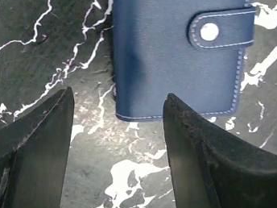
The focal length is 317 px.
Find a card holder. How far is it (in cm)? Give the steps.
Location: (179, 22)
Endpoints: (113, 24), (254, 24)
Apparent span = 254 - 113 = 141 px
True span: about 7.8 cm
Depth = focal length * true span / apparent span = 317 * 7.8 / 141 = 17.5 cm
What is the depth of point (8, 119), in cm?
19.3
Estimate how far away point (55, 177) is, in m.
0.11
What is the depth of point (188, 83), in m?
0.18
